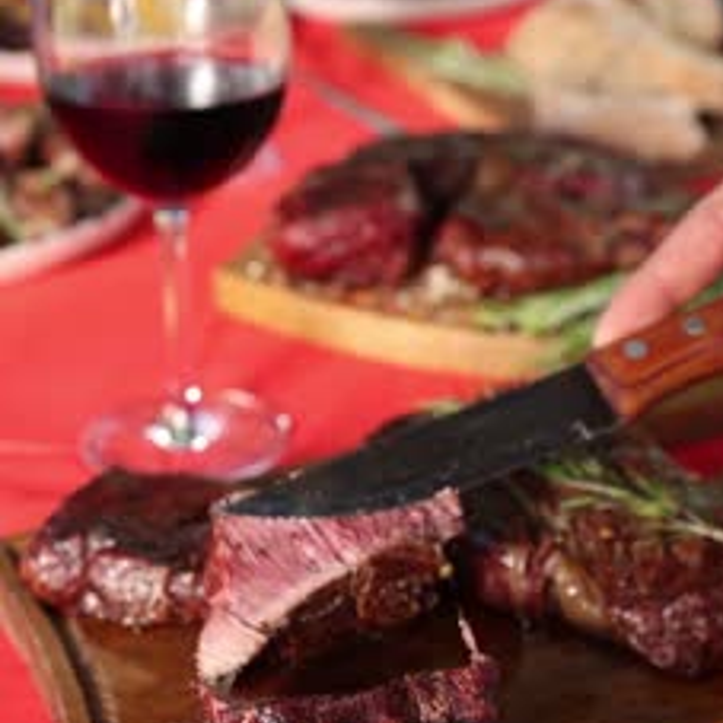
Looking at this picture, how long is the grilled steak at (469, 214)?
close to 17.3 centimetres
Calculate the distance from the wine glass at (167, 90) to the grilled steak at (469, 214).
I get 20.5 centimetres.
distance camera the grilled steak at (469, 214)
I'd estimate 119.6 centimetres.
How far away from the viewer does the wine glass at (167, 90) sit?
About 103.2 centimetres.
